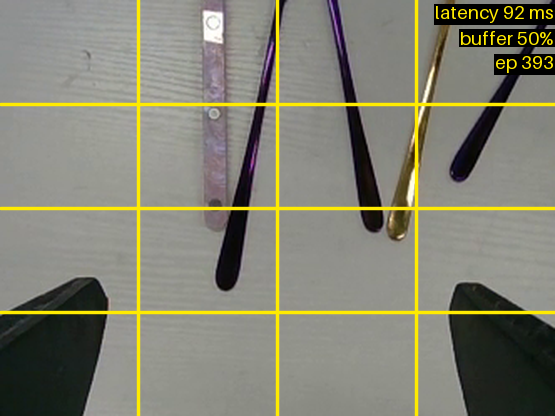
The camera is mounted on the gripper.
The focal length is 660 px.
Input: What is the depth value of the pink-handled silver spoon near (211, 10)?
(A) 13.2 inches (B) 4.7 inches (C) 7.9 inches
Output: A
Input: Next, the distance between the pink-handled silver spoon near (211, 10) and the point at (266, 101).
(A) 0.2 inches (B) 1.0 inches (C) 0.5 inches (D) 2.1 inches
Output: D
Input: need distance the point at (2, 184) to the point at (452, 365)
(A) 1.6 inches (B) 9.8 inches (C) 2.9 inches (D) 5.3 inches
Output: B
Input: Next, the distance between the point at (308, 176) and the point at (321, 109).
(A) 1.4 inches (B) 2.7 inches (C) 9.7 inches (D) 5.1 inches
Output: A
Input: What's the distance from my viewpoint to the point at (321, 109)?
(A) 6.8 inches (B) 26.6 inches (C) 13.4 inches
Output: C
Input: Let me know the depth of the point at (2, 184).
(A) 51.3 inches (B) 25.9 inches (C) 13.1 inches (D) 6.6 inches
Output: C
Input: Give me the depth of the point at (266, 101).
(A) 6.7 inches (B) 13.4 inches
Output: B
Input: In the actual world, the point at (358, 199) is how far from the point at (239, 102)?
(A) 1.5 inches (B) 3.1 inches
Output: B
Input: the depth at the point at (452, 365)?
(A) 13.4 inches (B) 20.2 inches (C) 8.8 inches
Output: A
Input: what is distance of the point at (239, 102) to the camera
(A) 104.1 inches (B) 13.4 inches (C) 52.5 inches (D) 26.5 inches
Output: B
